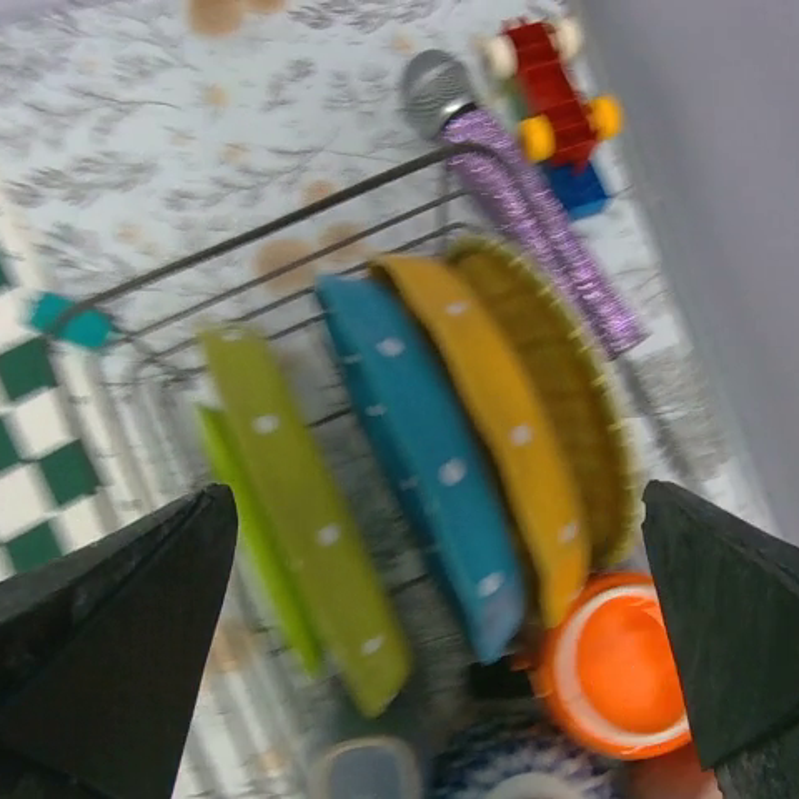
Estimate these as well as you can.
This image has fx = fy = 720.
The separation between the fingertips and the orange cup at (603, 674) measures 0.22 meters.
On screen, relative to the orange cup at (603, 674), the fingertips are higher.
